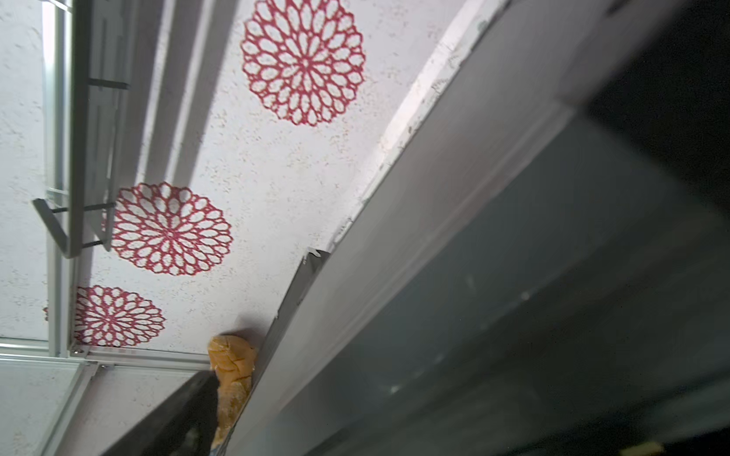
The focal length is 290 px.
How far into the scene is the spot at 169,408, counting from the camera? 2.9in, roughly.
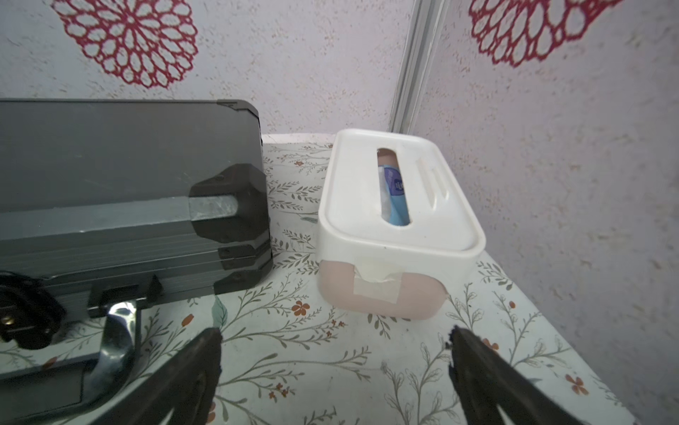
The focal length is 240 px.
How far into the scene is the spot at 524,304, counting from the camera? 9.4in, roughly.
